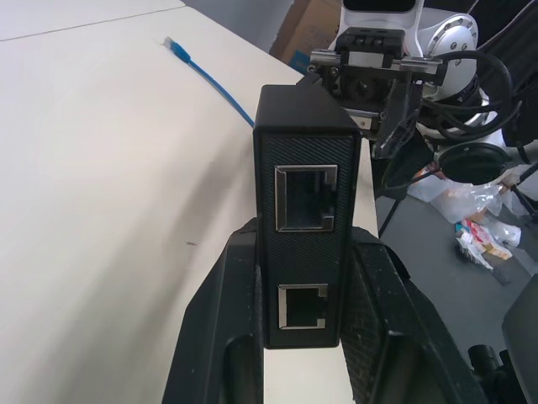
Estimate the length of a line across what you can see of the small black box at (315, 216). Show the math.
Actual size ≈ 2.1 cm
Opposite edges: (257, 216), (352, 216)
Size in the image = 352 − 257 = 95 px
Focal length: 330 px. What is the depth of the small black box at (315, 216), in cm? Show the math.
Depth = focal length × actual size ÷ size in the image = 330 × 2.1 ÷ 95 = 7.3 cm
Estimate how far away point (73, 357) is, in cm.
14.7
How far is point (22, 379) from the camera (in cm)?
13.3
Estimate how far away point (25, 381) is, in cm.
13.3
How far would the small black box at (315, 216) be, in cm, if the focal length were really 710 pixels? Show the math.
Depth = focal length × actual size ÷ size in the image = 710 × 2.1 ÷ 95 = 15.7 cm
